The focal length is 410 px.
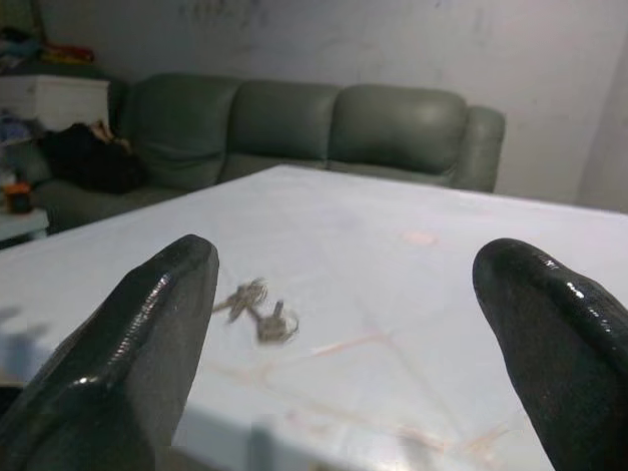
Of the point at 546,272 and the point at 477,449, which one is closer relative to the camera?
the point at 546,272

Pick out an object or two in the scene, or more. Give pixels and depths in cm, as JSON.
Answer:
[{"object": "keys", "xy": [272, 329], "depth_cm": 31.4}]

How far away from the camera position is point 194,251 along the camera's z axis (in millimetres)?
88

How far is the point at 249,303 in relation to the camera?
346 millimetres

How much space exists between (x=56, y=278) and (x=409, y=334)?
315mm

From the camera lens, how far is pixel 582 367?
0.214ft

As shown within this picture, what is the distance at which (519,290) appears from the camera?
3.25 inches

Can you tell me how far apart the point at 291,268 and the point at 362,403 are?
19.9 cm

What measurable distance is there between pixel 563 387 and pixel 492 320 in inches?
1.08

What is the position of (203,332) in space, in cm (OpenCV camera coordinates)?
(-2.5, 2.2, 9.3)

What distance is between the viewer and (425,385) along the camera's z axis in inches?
10.64

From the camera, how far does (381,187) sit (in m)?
0.86

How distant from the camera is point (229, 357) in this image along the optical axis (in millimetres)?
280

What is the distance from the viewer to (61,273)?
0.38 m

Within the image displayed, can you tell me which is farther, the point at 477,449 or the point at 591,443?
the point at 477,449

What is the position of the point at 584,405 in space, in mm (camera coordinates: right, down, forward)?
(44, 27, 65)

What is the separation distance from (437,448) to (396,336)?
0.355ft

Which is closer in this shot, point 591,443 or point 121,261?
point 591,443
